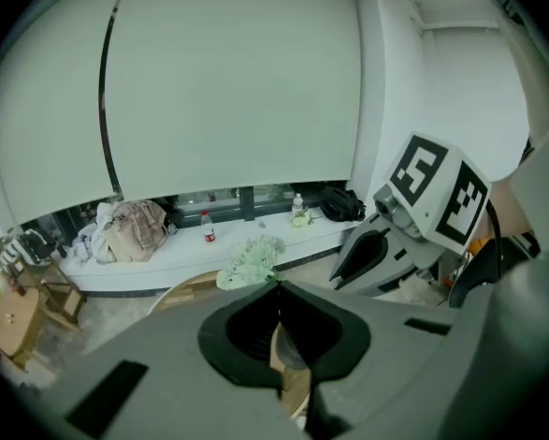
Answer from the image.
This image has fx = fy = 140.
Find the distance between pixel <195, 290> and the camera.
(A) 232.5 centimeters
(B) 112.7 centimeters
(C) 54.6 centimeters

(C)

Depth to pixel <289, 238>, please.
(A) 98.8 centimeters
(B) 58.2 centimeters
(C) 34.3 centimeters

(A)

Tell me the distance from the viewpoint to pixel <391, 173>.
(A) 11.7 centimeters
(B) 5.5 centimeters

(A)

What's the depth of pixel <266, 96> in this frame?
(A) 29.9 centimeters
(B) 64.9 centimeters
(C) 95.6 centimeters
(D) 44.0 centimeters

(B)

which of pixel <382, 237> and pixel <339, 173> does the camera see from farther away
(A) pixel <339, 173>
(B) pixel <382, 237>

(A)

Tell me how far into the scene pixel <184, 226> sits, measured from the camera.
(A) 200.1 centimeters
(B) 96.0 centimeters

(B)

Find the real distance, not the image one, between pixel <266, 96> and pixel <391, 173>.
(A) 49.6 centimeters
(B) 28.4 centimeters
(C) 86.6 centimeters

(C)

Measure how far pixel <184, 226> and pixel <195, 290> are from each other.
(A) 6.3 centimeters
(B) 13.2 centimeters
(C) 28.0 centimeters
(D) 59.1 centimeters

(D)

